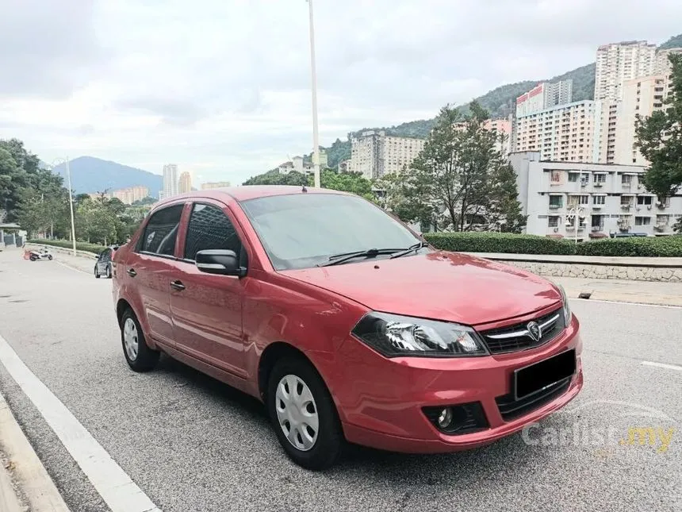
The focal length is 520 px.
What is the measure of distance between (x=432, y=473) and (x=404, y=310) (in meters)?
1.00

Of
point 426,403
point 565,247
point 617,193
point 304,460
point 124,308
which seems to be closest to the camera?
point 426,403

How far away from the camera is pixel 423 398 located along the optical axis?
2400 millimetres

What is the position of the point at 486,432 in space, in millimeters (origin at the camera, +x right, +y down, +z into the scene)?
(698, 844, 2498)

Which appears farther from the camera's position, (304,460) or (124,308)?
(124,308)

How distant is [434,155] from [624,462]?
101 ft

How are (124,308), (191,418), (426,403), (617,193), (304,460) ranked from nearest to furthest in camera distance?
(426,403) < (304,460) < (191,418) < (124,308) < (617,193)

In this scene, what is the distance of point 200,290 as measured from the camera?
3.74 meters

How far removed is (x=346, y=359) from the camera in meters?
2.58

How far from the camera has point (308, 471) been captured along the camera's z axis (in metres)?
2.95

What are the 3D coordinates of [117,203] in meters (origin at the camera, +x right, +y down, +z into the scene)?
(-33.31, -7.81, 77.75)

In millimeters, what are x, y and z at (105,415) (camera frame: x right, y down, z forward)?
(-1807, 1225, 4004)

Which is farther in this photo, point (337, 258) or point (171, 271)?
point (171, 271)

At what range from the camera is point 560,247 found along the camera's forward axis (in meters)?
13.1

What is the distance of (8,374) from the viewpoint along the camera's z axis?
5.38 metres

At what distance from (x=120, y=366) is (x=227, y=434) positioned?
247 cm

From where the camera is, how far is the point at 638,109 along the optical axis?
255ft

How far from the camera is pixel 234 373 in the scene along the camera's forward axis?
11.4ft

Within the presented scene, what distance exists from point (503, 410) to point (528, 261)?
1093 centimetres

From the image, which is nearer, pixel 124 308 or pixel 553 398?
pixel 553 398

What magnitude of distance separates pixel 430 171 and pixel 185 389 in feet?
98.5

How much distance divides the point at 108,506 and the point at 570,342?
2.63m

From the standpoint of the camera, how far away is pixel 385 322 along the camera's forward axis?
8.20ft
